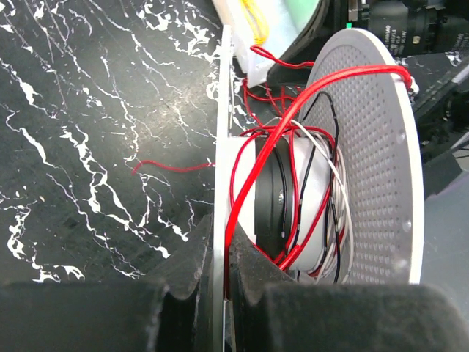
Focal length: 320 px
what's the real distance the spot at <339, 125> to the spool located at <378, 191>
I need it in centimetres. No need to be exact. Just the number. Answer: 5
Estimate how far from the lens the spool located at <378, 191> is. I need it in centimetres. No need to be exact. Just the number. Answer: 12
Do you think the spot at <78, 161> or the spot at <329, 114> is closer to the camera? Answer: spot at <329, 114>
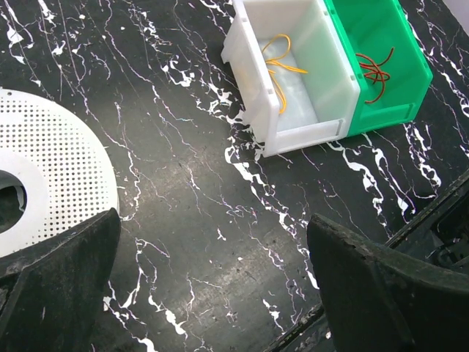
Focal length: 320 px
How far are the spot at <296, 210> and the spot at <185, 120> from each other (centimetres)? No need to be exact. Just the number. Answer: 18
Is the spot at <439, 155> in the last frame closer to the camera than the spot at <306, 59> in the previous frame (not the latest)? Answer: no
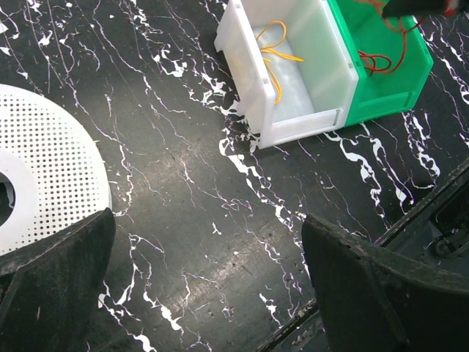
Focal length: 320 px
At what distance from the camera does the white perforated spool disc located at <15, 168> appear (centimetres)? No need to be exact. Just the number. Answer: 24
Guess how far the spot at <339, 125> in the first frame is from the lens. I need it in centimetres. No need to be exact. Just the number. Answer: 17
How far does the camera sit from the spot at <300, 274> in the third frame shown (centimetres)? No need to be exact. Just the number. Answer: 38
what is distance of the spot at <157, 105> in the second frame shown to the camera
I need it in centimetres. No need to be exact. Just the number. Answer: 38
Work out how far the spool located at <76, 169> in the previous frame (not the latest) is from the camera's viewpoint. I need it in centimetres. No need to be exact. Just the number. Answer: 27
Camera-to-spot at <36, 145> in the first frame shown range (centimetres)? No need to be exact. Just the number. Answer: 39
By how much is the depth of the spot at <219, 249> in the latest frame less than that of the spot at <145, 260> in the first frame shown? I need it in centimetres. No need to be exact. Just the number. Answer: 7
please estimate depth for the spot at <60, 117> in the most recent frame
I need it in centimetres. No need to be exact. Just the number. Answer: 26
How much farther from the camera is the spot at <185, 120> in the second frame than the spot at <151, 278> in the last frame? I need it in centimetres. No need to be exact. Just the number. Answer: 6
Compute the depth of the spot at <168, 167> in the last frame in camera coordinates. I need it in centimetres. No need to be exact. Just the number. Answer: 35
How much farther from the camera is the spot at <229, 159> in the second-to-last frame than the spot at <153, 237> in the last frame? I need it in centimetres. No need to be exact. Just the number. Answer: 6
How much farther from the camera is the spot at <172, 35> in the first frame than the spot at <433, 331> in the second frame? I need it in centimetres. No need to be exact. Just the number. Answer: 36
